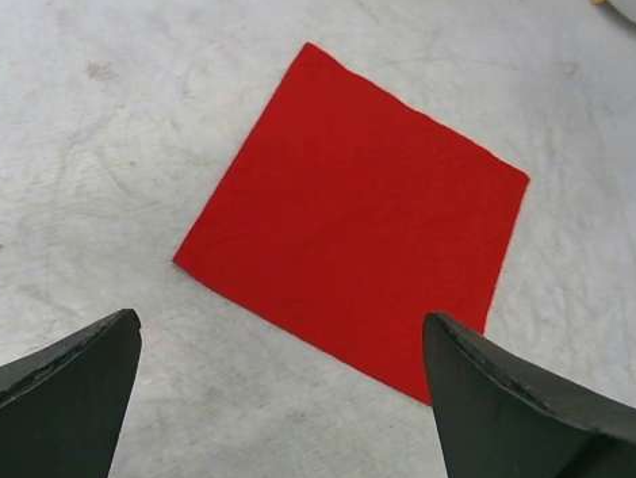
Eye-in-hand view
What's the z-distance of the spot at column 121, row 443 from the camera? 26.8 cm.
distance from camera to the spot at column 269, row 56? 38.3 cm.
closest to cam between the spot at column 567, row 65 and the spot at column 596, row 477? The spot at column 596, row 477.
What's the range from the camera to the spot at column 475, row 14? 47.2 cm.
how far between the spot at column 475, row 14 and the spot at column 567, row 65 9.8 cm.
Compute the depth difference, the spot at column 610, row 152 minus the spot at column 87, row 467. 36.0 cm.
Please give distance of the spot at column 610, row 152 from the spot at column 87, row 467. 48.6 cm.
